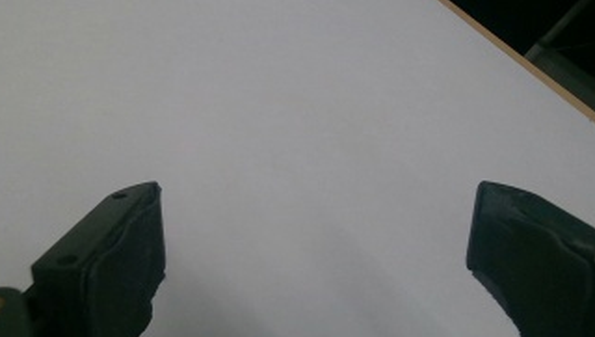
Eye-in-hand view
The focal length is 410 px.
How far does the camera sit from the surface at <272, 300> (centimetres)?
About 13.4 cm
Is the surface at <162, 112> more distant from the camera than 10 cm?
Yes
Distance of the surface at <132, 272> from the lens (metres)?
About 0.077 m
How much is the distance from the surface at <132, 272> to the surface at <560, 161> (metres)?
About 0.300 m
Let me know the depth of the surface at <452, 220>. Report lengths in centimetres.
About 19.9 cm
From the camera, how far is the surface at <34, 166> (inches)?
About 5.1 in
